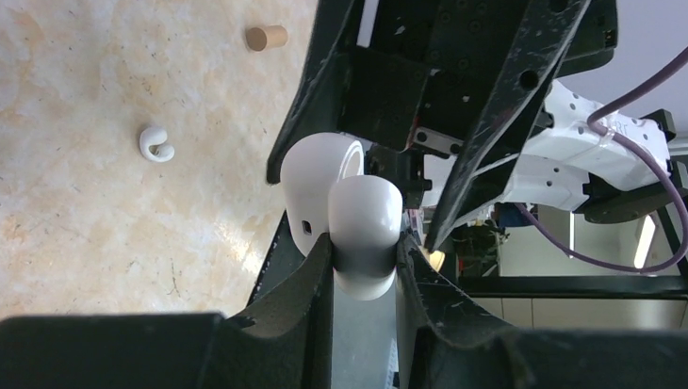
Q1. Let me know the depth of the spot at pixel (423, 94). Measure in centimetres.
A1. Approximately 21.5 centimetres.

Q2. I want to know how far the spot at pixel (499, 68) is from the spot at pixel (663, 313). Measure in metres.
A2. Roughly 4.769 metres in a straight line.

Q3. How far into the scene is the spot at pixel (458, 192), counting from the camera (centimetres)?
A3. I'd estimate 15.5 centimetres.

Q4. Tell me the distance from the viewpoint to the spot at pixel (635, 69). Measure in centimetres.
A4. That's 63.7 centimetres.

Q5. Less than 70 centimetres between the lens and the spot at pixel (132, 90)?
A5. yes

